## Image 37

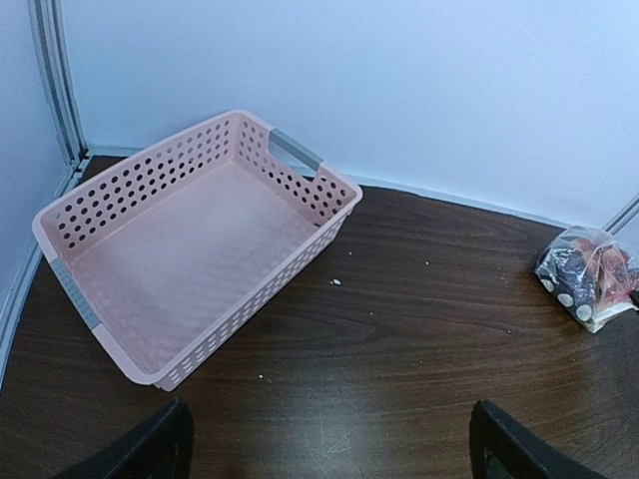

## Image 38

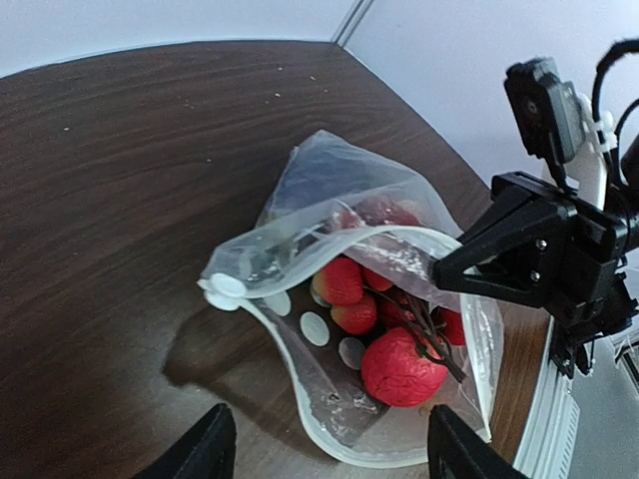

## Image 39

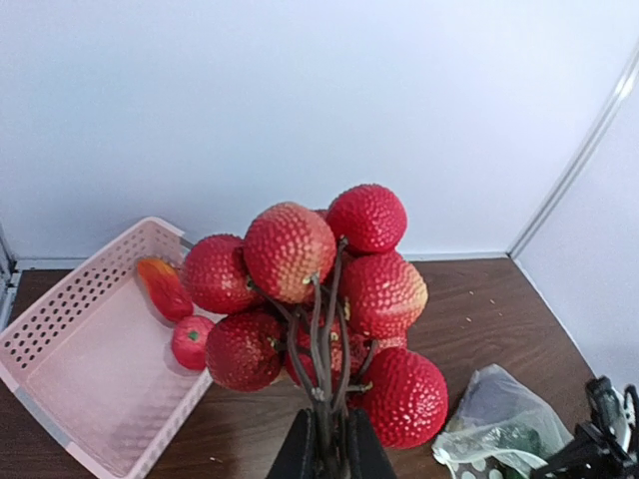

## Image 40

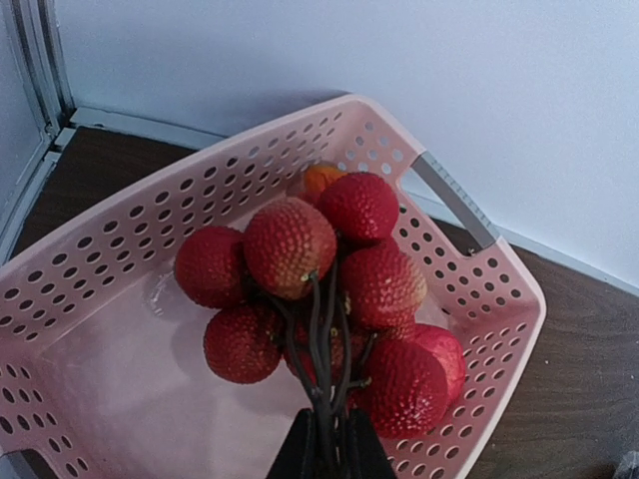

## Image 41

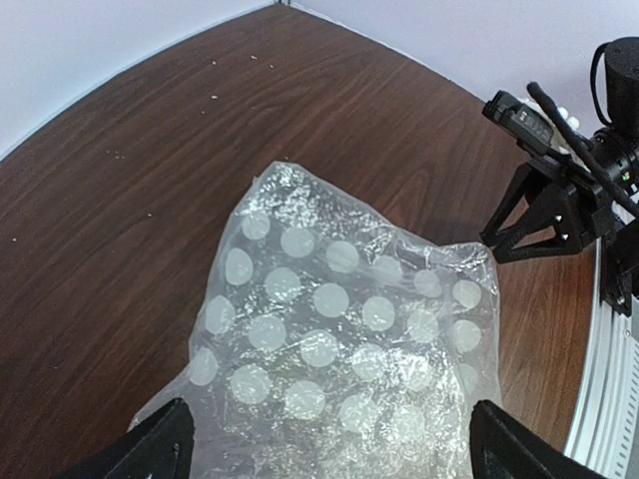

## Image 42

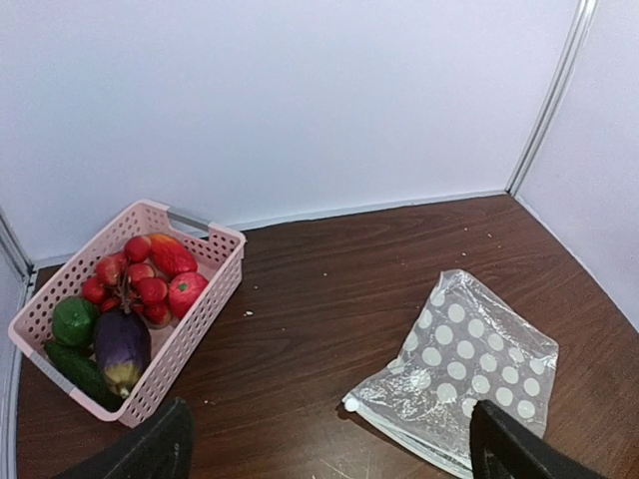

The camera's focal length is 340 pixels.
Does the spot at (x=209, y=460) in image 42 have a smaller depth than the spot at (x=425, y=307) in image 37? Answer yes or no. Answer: Yes.
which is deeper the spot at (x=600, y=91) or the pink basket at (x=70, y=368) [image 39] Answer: spot at (x=600, y=91)
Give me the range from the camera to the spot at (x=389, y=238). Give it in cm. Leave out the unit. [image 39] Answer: 13.8
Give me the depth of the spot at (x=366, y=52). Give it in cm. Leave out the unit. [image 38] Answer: 70.2
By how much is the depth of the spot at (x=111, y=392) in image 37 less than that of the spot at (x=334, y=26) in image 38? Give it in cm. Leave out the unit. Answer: 41.0
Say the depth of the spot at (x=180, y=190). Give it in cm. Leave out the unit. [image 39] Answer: 44.1
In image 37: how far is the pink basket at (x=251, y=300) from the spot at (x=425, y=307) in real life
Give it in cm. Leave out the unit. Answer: 22.4
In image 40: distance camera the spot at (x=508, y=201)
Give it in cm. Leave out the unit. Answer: 34.0
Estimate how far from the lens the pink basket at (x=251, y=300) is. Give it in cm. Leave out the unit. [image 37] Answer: 27.8
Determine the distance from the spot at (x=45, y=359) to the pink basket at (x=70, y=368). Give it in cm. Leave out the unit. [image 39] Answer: 3.8
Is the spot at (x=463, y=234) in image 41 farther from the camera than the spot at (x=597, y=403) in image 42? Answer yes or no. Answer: No.
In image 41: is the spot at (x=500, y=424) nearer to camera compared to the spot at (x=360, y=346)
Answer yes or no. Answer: Yes.
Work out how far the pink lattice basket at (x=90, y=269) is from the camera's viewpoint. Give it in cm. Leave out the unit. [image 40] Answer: 14.4
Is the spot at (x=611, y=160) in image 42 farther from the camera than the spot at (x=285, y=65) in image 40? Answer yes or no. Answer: Yes.
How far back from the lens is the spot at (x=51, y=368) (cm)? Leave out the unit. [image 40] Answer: 14.8
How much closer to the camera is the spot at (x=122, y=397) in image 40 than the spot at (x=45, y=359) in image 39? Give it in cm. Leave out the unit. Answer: 14.0
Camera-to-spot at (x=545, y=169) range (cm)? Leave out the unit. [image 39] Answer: 69.0
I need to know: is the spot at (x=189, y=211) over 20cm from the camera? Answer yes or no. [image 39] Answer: Yes.
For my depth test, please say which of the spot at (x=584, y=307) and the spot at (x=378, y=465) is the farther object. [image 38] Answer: spot at (x=378, y=465)
